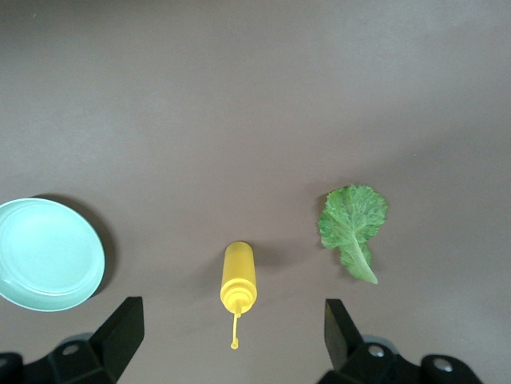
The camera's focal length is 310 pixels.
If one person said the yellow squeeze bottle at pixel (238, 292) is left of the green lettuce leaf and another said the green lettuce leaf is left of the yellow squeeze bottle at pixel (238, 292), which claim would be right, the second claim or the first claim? The first claim.
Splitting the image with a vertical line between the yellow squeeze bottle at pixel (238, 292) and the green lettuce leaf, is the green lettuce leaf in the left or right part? Right.
